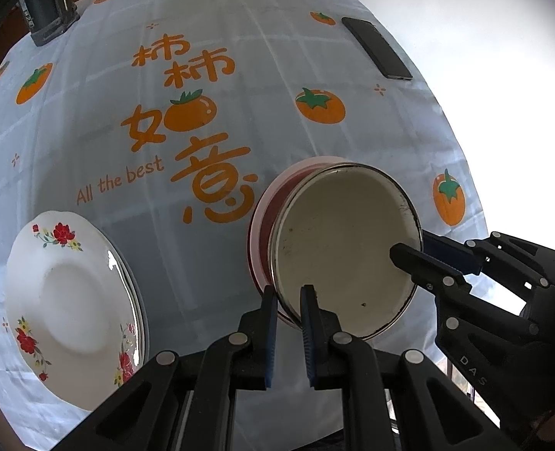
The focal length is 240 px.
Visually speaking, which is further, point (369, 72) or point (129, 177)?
point (369, 72)

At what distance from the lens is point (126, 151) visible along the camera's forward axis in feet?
0.640

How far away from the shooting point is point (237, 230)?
20.7 centimetres

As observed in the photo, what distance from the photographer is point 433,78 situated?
1.403 ft

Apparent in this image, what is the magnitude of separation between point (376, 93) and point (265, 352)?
1.121 feet

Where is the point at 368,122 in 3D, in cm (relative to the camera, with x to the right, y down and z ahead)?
(11.3, -13.0, 26.2)

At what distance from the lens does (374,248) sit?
0.161 metres

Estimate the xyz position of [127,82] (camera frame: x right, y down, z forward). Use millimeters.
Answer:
(-183, -174, 205)

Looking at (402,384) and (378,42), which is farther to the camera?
(378,42)

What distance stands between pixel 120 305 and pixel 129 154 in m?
0.144

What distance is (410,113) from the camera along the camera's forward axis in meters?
0.288

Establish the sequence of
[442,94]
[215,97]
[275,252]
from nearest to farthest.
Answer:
1. [275,252]
2. [215,97]
3. [442,94]

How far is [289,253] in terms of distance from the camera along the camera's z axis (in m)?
0.161

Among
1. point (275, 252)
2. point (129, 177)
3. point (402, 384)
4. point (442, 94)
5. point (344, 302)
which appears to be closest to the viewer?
point (402, 384)

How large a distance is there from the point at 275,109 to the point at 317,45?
158 mm

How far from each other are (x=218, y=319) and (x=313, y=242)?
0.108 meters

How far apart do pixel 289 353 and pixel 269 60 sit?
1.099ft

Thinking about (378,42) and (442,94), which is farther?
(442,94)

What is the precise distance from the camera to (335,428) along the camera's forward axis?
7.60 inches

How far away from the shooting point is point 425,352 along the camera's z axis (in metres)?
0.229

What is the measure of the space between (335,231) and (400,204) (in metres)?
0.051

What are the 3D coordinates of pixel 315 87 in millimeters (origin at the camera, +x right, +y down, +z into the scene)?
(46, -170, 254)

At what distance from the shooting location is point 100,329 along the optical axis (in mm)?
152
